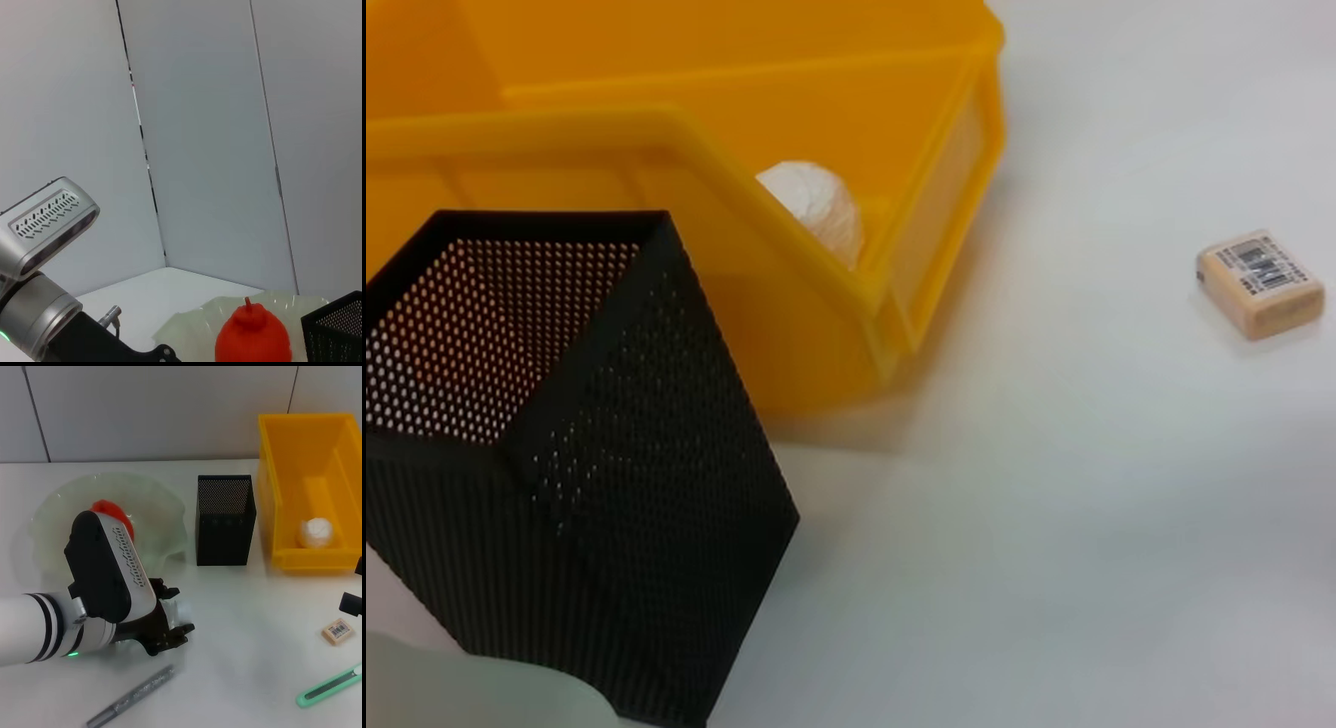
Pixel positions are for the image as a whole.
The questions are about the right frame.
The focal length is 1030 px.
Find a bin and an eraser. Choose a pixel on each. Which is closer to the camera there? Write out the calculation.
Bin: at (675, 153), depth ≈ 25.1 cm
Eraser: at (1260, 286), depth ≈ 29.6 cm
Compare the depths: 25.1 < 29.6
Closer to the camera: bin
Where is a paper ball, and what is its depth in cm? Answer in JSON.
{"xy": [810, 204], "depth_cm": 33.6}
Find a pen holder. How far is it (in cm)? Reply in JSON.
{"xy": [540, 510], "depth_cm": 20.2}
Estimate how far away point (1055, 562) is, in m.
0.27
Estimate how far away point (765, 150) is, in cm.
40.2
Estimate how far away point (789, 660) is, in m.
0.27
